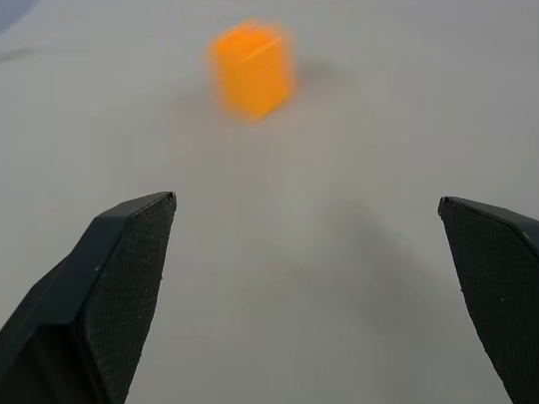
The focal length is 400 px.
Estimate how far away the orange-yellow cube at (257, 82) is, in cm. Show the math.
Real span ≈ 5.2 cm
Edge pixels: (243, 23), (265, 115)
Span in the image = √((265 − 243)² + (115 − 23)²) = 95 px
Depth = focal length × real span / span in the image = 400 × 5.2 / 95 = 21.9 cm
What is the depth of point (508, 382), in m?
0.072
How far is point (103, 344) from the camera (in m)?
0.062
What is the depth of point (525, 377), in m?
0.068
